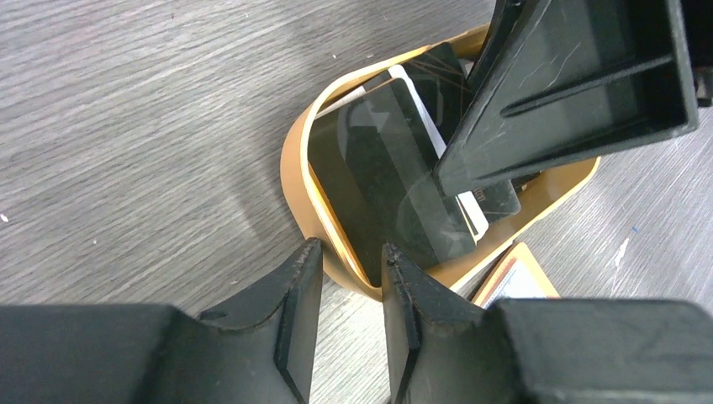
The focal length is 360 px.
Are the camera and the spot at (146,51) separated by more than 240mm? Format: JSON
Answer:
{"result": false}
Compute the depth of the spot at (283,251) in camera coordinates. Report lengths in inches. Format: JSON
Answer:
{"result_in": 6.7}
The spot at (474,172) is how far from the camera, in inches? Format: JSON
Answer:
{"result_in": 5.4}
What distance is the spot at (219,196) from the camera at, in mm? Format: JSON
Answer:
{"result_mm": 159}
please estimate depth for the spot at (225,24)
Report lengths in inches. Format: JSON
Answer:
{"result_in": 6.5}
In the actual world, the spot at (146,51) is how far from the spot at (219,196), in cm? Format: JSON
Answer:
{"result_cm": 6.7}
